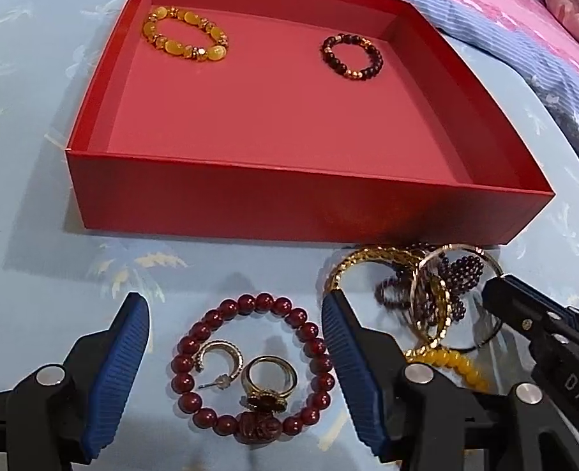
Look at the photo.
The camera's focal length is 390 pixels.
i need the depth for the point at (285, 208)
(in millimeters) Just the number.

158

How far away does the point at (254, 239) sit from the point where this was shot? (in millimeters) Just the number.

178

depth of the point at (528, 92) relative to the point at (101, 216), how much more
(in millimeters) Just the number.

264

